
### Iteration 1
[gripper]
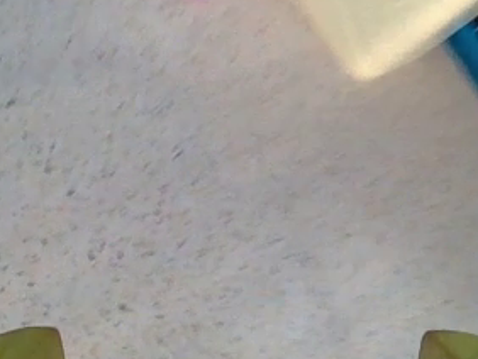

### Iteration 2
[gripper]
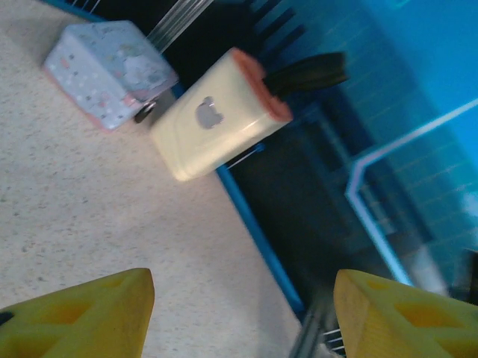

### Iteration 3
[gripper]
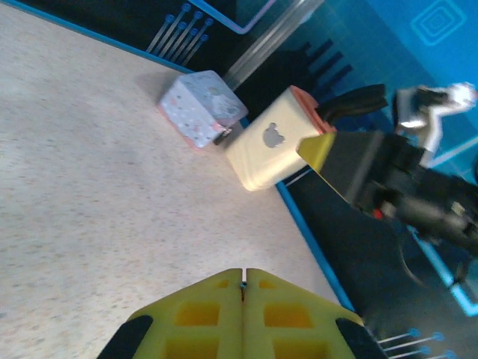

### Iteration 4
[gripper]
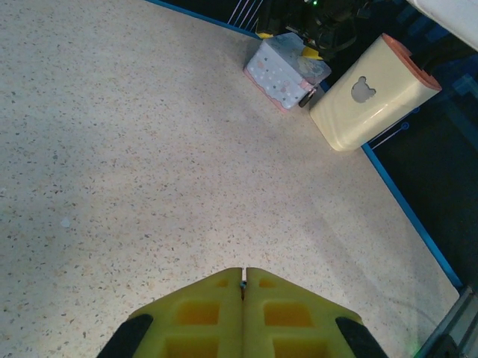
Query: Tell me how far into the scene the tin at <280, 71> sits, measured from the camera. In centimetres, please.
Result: 54.3
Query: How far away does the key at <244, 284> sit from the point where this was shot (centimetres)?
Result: 7.7
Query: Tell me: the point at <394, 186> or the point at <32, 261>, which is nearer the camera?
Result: point at <32, 261>
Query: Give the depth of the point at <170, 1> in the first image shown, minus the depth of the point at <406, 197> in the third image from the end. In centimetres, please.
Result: -8.3
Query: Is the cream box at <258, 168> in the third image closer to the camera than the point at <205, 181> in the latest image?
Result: No.
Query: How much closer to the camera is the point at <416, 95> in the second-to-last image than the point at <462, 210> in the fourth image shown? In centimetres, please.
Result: 36.1
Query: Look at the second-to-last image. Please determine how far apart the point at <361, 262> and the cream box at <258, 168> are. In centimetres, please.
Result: 34.2
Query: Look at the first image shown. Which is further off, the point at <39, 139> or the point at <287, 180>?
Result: point at <287, 180>
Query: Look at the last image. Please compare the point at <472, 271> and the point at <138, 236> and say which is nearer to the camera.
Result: point at <138, 236>
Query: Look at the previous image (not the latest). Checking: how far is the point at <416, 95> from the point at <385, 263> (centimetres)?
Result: 50.7
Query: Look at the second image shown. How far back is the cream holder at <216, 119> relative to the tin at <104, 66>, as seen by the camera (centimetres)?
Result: 6.8
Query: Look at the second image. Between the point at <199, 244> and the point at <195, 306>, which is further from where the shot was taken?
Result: point at <199, 244>
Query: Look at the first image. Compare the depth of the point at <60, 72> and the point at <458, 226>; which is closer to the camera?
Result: point at <60, 72>
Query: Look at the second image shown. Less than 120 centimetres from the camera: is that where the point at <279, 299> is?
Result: Yes.
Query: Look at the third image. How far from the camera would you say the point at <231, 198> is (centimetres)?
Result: 57.4
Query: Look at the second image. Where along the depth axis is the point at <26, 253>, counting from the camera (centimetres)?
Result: 27.0
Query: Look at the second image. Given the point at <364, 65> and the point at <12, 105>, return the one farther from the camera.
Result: point at <364, 65>
